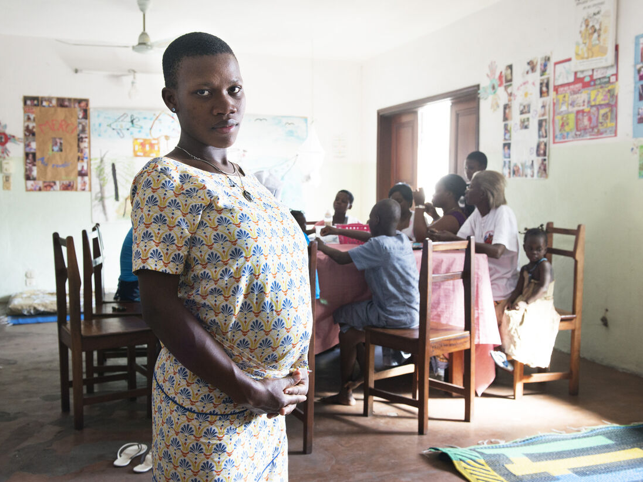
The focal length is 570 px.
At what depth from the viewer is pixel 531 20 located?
167 inches

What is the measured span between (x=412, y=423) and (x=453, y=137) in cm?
333

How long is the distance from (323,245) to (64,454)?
1.46 metres

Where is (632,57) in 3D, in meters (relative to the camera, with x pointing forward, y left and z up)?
(3.48, -1.89, 1.12)

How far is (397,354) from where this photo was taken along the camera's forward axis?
341 cm

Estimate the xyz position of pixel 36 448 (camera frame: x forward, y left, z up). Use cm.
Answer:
(246, 123, -90)

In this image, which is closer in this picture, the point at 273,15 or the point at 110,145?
the point at 273,15

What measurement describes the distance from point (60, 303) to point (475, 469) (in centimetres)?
212

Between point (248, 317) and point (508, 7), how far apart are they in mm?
4370

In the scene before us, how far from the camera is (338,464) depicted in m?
2.33

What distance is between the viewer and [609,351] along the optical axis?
3.72 metres

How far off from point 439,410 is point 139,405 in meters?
1.57

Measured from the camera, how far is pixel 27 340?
4365mm

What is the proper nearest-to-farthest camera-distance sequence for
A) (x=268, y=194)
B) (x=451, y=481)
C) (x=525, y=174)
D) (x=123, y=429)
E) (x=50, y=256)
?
(x=268, y=194)
(x=451, y=481)
(x=123, y=429)
(x=525, y=174)
(x=50, y=256)

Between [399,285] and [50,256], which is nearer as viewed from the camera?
[399,285]

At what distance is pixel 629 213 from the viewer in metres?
3.55

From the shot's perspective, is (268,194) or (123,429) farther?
(123,429)

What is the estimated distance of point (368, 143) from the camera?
694cm

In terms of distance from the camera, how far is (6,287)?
5.98 metres

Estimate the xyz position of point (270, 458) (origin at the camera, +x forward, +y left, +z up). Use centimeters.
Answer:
(103, 9, -39)

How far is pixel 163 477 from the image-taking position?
3.15 feet

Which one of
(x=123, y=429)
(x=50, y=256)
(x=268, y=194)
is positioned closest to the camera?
(x=268, y=194)
